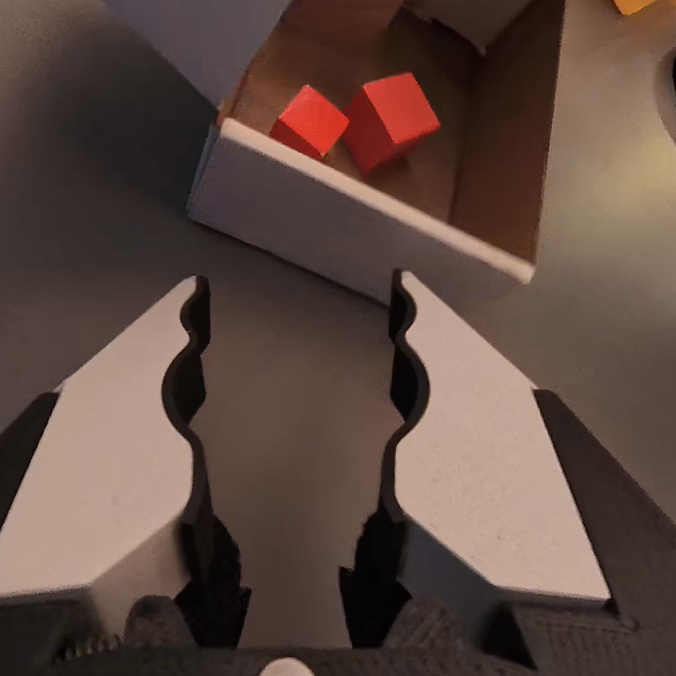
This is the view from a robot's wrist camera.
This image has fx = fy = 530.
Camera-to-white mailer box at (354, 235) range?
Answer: Approx. 6.5 inches.
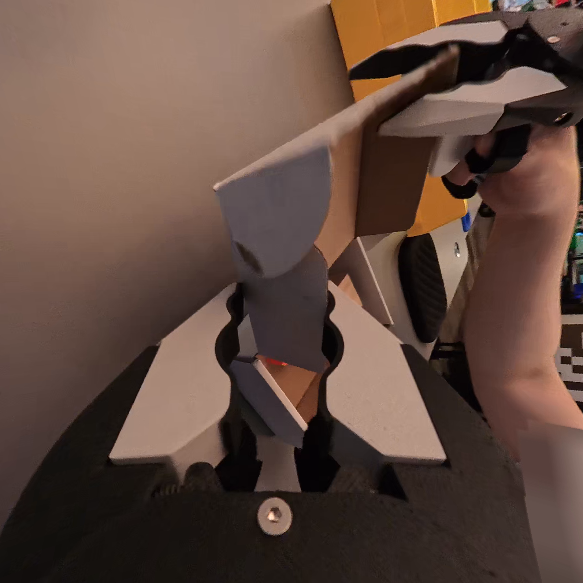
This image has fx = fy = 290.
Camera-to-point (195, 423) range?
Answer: Approx. 2.6 inches.
